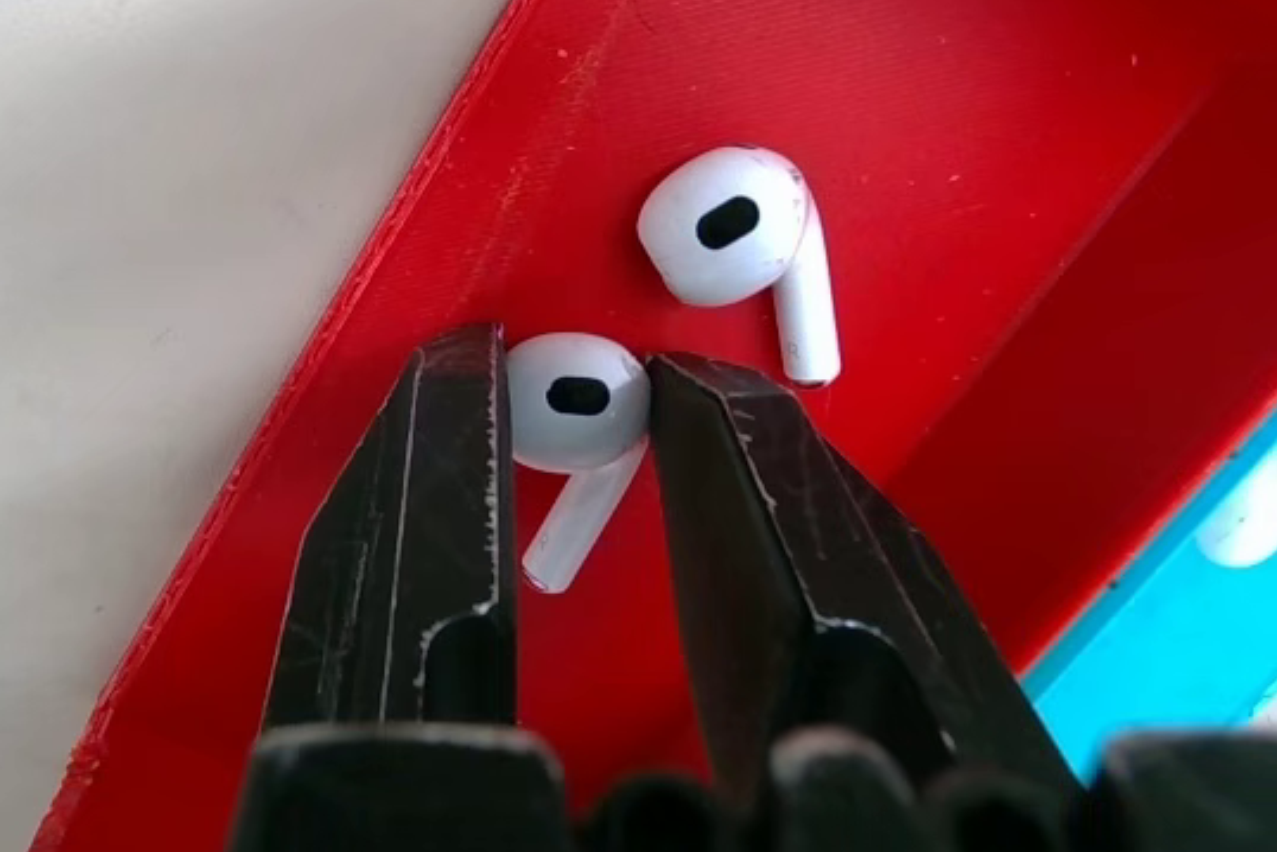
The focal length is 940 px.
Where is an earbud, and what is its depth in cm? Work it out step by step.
Pixel: (729, 229)
Edges: (693, 304), (823, 239)
Size in the image = √((823 − 693)² + (304 − 239)²) = 145 px
Actual size ≈ 1.5 cm
Distance from the camera = focal length × actual size / size in the image = 940 × 1.5 / 145 = 9.7 cm
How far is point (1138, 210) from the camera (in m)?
0.106
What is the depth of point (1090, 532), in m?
0.093
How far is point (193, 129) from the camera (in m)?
0.093
